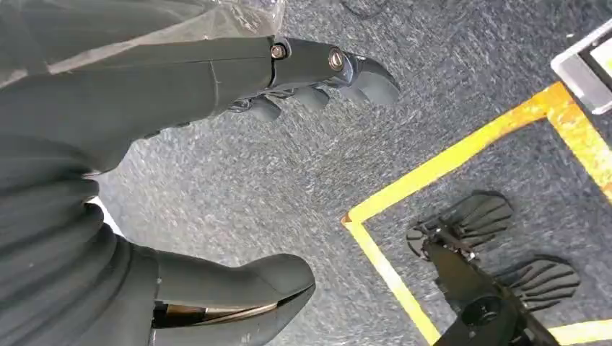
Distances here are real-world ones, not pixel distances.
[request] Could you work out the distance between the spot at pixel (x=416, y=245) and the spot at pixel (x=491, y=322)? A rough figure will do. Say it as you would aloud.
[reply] thirty-eight centimetres
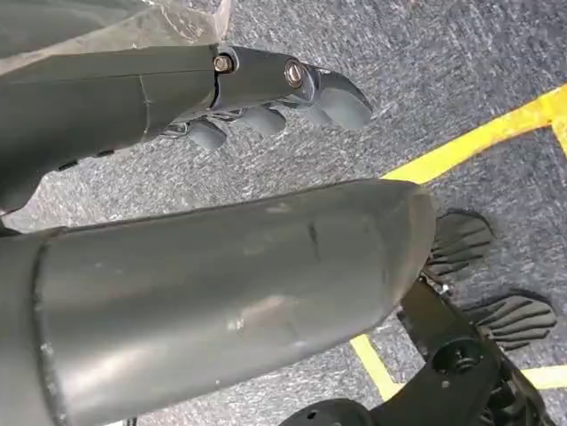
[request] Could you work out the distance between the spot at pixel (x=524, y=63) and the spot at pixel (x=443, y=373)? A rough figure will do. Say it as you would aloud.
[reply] forty-one centimetres
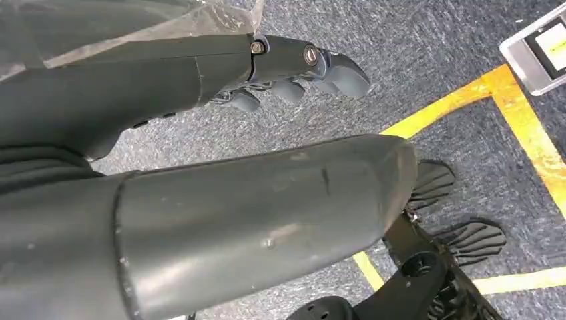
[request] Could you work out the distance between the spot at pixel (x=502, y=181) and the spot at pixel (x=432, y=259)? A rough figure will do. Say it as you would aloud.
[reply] thirty-two centimetres
